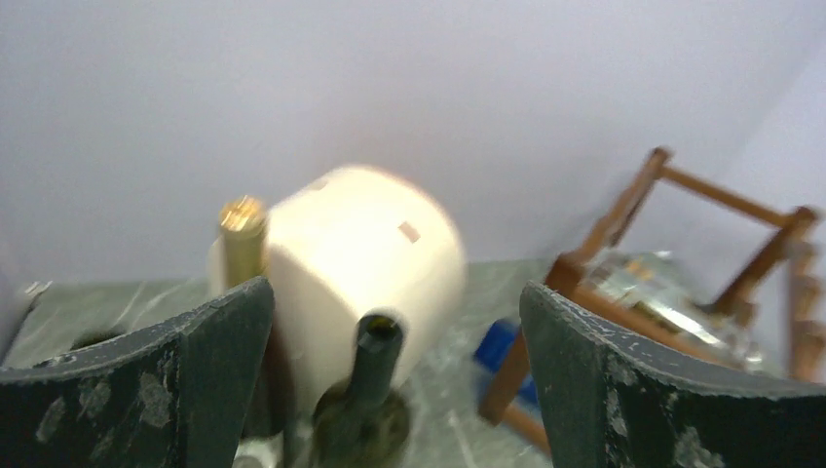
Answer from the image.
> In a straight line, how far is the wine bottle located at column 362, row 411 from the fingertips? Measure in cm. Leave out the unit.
16.7
